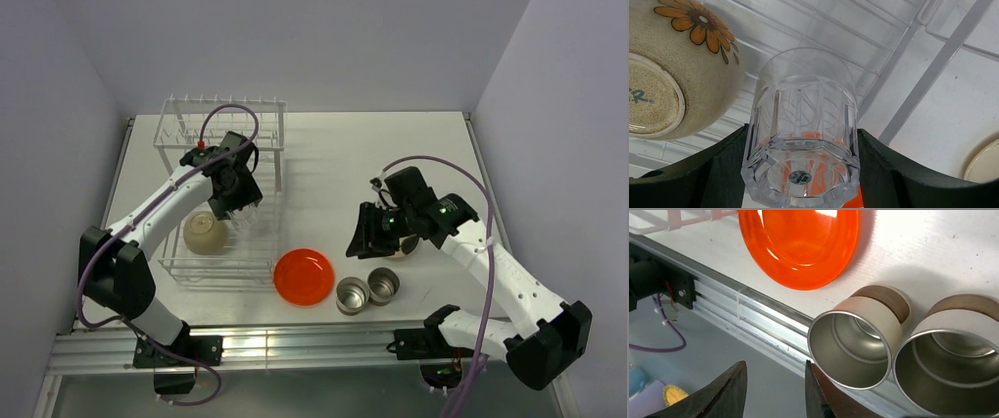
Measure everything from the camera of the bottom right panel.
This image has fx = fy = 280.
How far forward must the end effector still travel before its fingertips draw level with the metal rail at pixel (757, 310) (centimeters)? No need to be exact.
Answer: Close to 21 cm.
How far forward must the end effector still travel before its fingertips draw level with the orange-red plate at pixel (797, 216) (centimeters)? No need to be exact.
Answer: Close to 20 cm.
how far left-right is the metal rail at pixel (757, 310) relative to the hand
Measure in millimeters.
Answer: Maybe 35 mm left.
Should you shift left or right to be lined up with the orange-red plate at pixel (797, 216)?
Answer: That's right.
